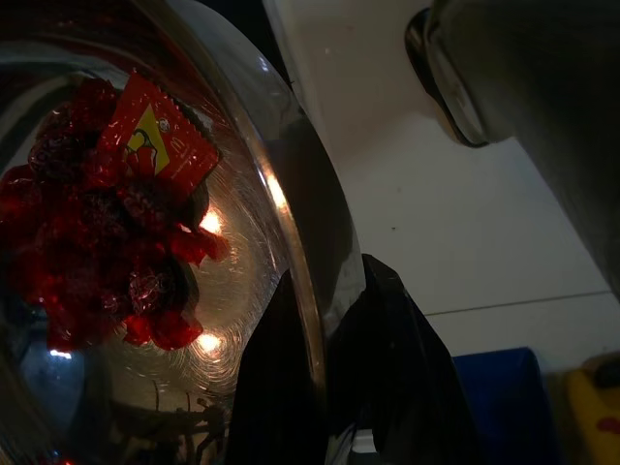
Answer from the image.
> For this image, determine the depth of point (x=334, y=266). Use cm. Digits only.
7
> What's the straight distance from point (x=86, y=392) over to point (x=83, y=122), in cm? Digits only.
12
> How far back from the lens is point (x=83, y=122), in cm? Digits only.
14
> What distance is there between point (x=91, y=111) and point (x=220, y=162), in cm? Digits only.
5
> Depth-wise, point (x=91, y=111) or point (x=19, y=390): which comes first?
point (x=91, y=111)
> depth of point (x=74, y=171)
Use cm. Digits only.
15
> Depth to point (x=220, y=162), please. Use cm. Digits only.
13
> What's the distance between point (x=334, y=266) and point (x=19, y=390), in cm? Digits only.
19
